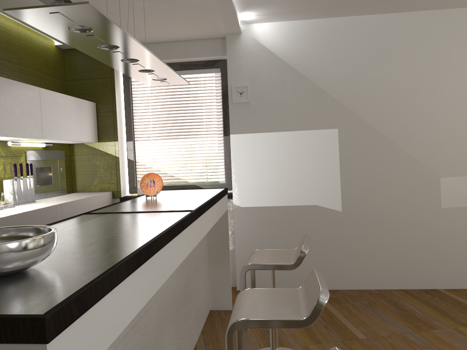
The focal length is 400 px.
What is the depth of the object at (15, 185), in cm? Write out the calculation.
Opposite edges: (15, 163), (15, 205)
True span ≈ 34.4 cm
Span in the image = 205 - 163 = 42 px
Distance = focal length * true span / span in the image = 400 * 34.4 / 42 = 327.6 cm
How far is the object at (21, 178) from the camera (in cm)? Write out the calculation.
Opposite edges: (20, 163), (22, 193)
True span ≈ 25.6 cm
Span in the image = sqrt((22 - 20)^2 + (193 - 163)^2) = 30 px
Distance = focal length * true span / span in the image = 400 * 25.6 / 30 = 341.3 cm
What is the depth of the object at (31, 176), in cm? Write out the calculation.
Opposite edges: (30, 163), (33, 188)
True span ≈ 21.8 cm
Span in the image = sqrt((33 - 30)^2 + (188 - 163)^2) = 25 px
Distance = focal length * true span / span in the image = 400 * 21.8 / 25 = 348.8 cm
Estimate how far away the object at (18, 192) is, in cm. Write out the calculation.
Opposite edges: (3, 191), (34, 191)
True span ≈ 26.1 cm
Span in the image = 34 - 3 = 31 px
Distance = focal length * true span / span in the image = 400 * 26.1 / 31 = 336.8 cm
